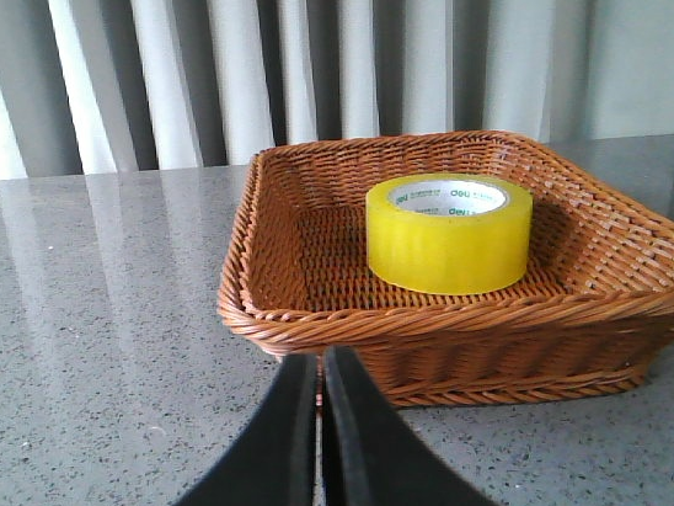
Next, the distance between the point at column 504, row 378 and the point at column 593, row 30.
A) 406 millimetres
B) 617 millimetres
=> B
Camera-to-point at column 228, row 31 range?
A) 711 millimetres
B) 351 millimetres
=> A
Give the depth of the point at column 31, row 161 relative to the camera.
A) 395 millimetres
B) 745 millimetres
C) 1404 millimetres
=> B
